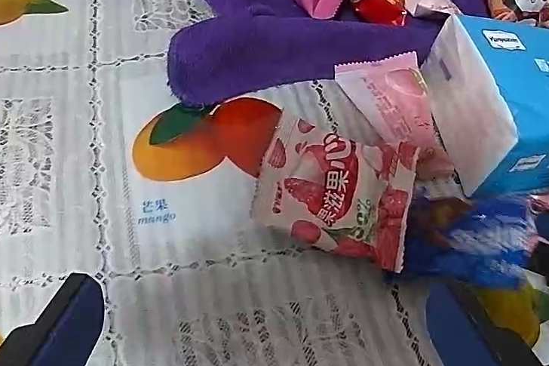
### If the blue tissue pack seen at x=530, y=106 were pushed to the right in the image, would it end up nearer the photo's centre?
no

### In photo terms, if a rope tied to the blue tissue pack is pulled rightwards, does the blue tissue pack move away from the centre or toward the centre?
away from the centre

### Compared with panning left, does panning the camera right carry more or less chance of the pale pink packet seen at x=387, y=92 blocking the middle of the view?
more

### Suppose two grippers wait at opposite side edges of the image. Which one, right or left, has the shorter reach to the pale pink packet seen at x=387, y=92?
right

